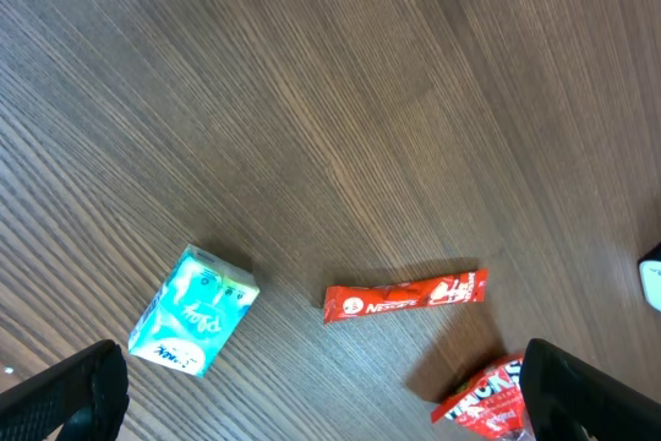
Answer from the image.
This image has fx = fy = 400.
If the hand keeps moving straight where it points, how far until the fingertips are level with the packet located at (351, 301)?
17.1 cm
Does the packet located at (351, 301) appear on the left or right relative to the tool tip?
Right
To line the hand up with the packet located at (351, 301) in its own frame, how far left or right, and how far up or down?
Right by 2.1 cm, then down by 11.3 cm
